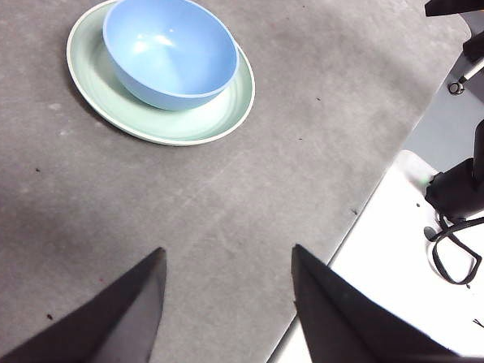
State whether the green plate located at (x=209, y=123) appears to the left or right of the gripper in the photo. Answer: Left
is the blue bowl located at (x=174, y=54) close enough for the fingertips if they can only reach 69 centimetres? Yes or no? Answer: Yes
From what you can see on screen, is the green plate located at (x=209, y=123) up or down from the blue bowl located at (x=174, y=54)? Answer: Down
